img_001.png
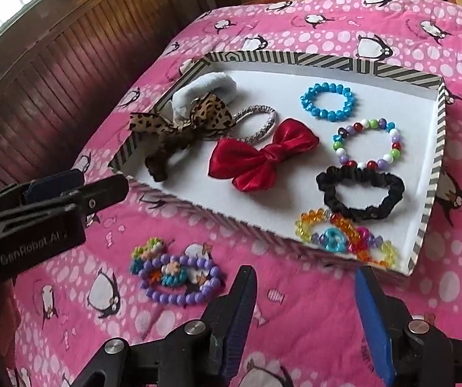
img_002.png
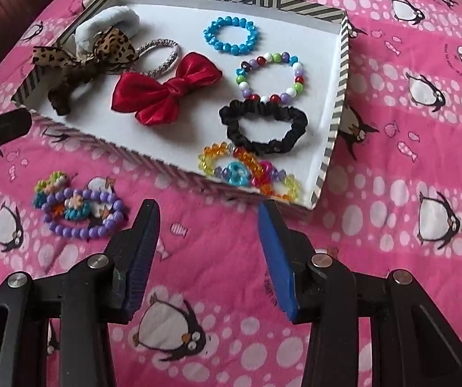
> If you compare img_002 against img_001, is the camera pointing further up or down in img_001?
Up.
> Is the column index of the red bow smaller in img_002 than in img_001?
Yes.
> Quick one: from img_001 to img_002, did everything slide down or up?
Up.
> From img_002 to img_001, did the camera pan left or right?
Left.
